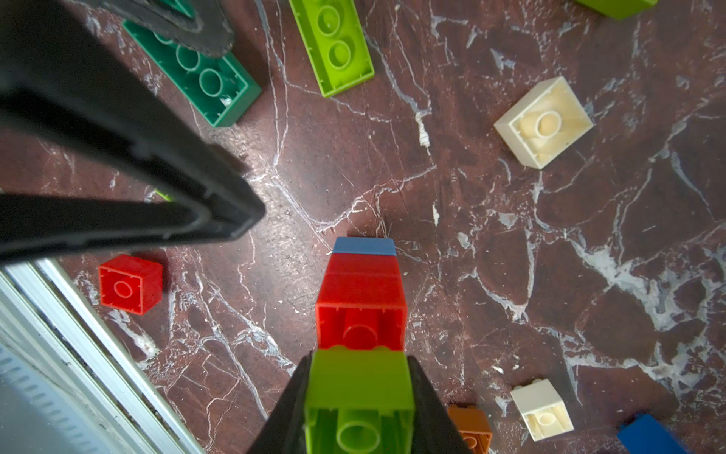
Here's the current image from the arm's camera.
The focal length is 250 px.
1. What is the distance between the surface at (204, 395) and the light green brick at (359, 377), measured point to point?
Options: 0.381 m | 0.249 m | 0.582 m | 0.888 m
0.249 m
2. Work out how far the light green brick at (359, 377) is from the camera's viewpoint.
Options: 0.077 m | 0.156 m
0.077 m
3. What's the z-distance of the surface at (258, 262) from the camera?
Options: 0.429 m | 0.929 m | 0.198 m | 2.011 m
0.198 m
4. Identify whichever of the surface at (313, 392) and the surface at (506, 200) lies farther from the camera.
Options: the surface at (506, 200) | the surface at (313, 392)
the surface at (506, 200)
